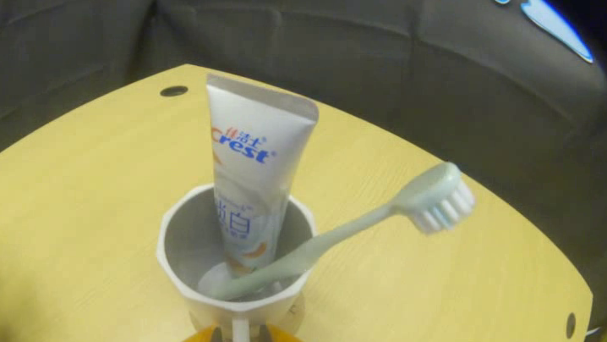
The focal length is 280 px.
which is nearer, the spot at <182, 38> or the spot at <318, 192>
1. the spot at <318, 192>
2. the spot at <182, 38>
1

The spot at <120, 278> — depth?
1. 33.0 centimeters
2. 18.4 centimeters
2

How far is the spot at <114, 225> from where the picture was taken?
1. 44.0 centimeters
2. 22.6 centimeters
2

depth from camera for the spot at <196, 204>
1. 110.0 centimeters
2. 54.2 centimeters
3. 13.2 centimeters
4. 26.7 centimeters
3

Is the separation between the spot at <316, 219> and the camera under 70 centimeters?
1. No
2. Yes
2

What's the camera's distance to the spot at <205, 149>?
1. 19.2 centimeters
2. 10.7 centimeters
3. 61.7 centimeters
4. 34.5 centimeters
4

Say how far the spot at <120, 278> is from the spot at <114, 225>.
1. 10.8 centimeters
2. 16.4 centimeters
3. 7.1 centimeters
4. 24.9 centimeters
3

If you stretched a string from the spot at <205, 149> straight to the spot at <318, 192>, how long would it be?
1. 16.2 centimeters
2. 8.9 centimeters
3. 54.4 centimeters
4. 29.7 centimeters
1

